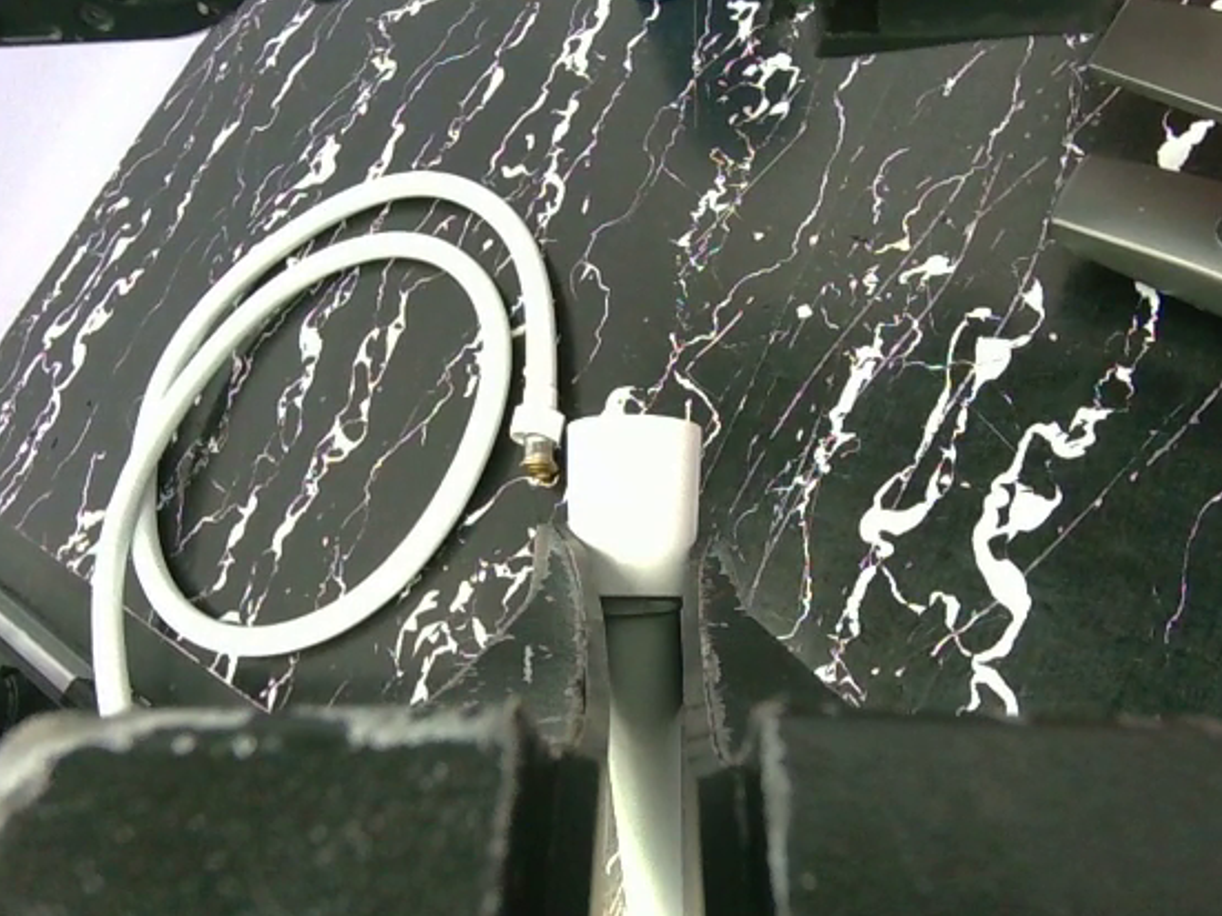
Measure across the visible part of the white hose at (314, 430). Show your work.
Real size ~ 30.0 cm
Endpoints: (94, 639), (526, 231)
Apparent size = sqrt((526 - 94)**2 + (639 - 231)**2) = 594 px
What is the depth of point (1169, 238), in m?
0.281
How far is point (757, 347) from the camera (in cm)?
37.3
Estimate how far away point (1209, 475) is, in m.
0.283
